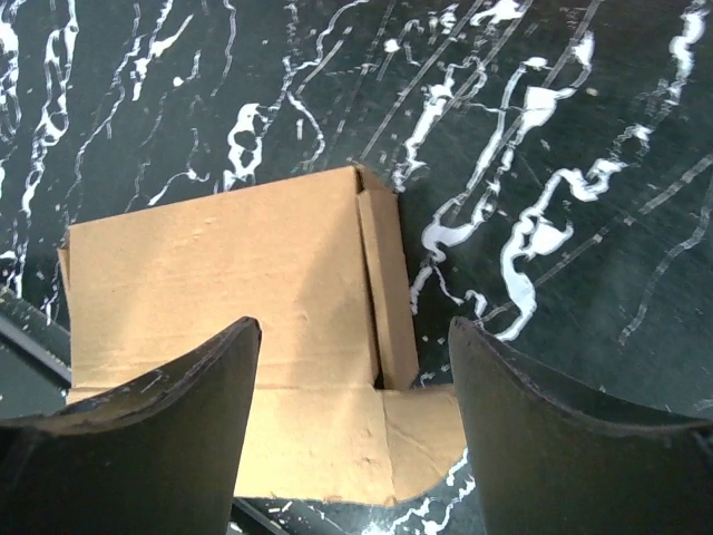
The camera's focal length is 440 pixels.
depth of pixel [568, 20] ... 20 cm.
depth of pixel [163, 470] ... 7 cm.
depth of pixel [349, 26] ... 23 cm.
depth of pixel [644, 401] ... 20 cm.
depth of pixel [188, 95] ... 27 cm.
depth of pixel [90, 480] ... 6 cm.
